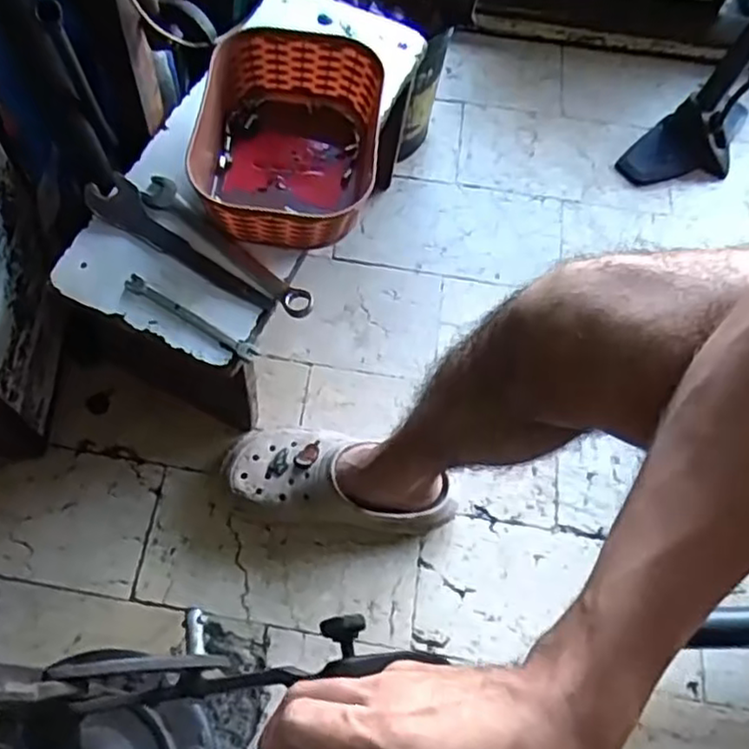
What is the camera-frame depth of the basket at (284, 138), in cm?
65.1
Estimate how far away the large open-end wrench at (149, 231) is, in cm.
63.0
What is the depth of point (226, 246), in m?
0.634
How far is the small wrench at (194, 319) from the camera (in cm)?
60.3
